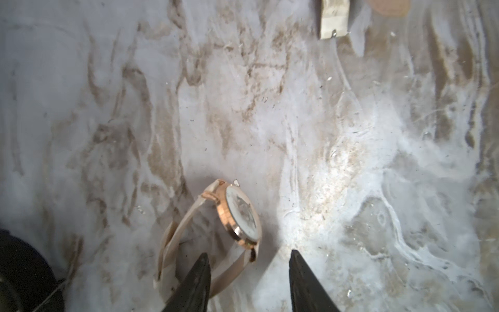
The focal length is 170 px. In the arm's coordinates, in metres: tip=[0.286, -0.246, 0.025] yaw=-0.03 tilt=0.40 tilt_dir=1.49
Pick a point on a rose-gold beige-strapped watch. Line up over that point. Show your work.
Rose-gold beige-strapped watch: at (222, 195)
Spot straight below the gripper: (246, 248)
Offset right in the picture: about -0.012 m
Offset up in the picture: about 0.037 m
Picture right, in the arm's axes = (cos(yaw), sin(yaw)) = (cos(-0.03), sin(-0.03)) = (1.000, -0.030)
Picture up, in the arm's axes = (-sin(yaw), cos(yaw)) = (0.030, 1.000)
Move = offset right * picture right + offset up * picture up = -0.012 * (1.000, -0.030) + 0.037 * (0.030, 1.000) = (-0.011, 0.037) m
Goal = tip + move = (0.286, -0.246) + (-0.011, 0.037) = (0.275, -0.209) m
Distance to move = sqrt((-0.011)^2 + 0.037^2) = 0.039 m
Lined up to begin with (within 0.02 m)? 0.039 >= 0.02, so no
